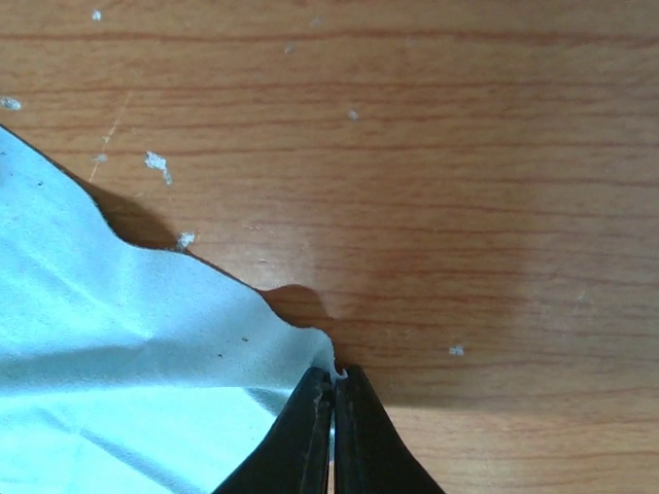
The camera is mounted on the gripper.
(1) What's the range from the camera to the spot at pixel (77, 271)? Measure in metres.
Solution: 0.098 m.
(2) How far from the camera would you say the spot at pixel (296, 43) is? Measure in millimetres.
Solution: 70 mm.
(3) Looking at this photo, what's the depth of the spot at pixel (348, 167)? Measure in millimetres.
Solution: 77 mm.
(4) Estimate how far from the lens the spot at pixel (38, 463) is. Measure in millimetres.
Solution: 135 mm.
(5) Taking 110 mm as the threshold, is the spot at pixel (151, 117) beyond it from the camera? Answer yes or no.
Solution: No.
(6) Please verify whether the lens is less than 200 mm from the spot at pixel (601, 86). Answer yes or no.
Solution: Yes.
